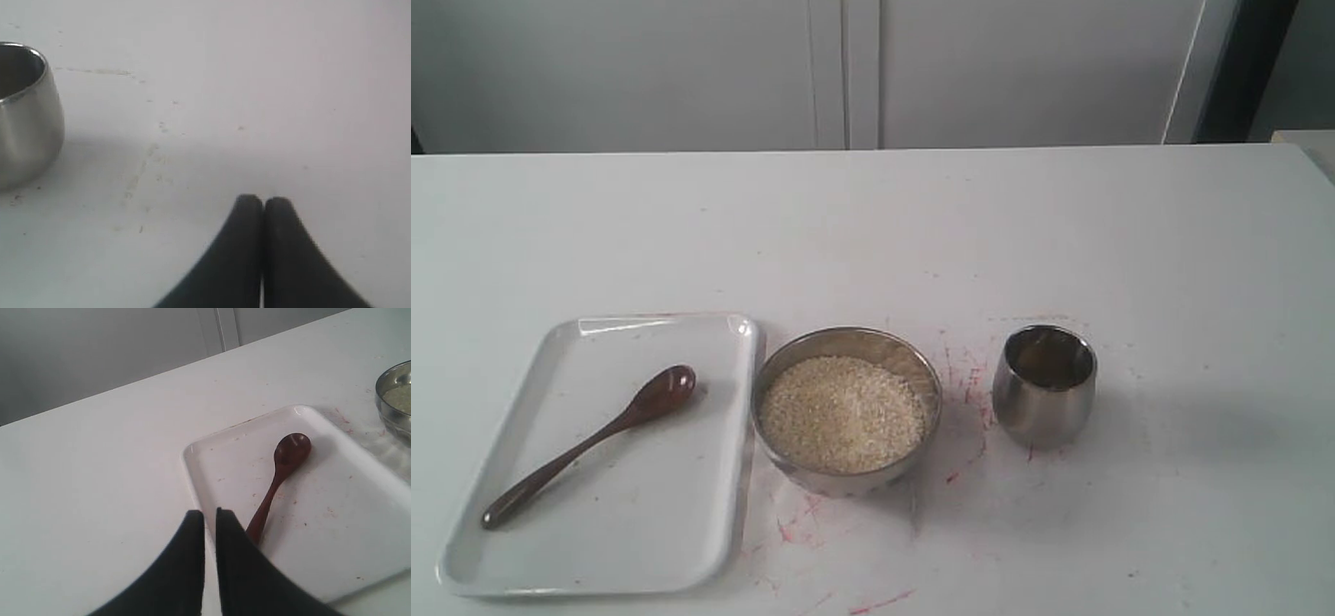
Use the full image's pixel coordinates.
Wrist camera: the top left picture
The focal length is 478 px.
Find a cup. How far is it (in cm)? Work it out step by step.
Pixel: (3, 116)
Endpoints: (9, 43), (9, 189)
Span in the image = 189 − 43 = 146 px
Physical span ≈ 9.6 cm
Distance = focal length × physical span ÷ span in the image = 478 × 9.6 ÷ 146 = 31.4 cm
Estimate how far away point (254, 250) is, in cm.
9.2
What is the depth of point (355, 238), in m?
0.34
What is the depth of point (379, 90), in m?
0.50
